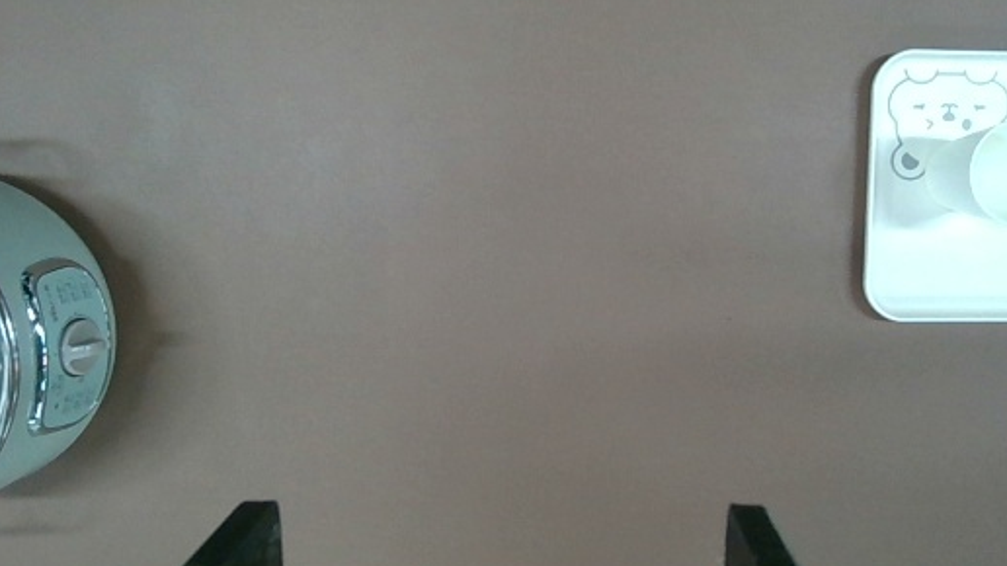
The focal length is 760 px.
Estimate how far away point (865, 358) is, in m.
0.635
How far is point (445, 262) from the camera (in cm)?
61.8
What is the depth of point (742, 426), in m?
0.637
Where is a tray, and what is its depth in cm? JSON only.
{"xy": [941, 264], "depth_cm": 62.7}
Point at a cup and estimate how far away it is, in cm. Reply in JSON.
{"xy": [1006, 172], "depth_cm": 54.3}
